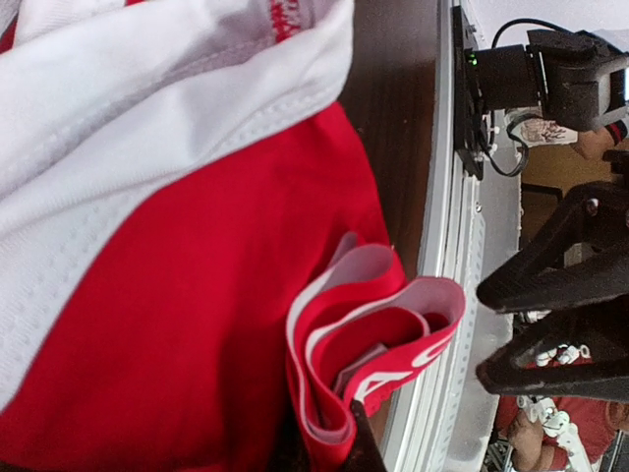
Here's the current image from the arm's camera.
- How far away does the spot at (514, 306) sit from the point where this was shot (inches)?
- 3.2 in
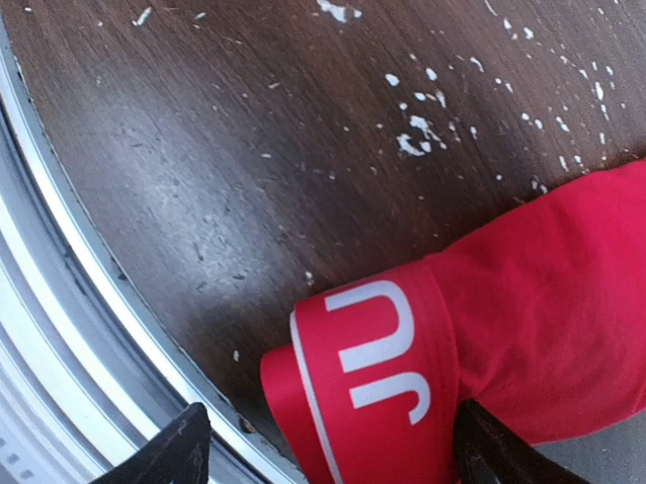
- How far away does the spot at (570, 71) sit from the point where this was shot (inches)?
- 3.8 in
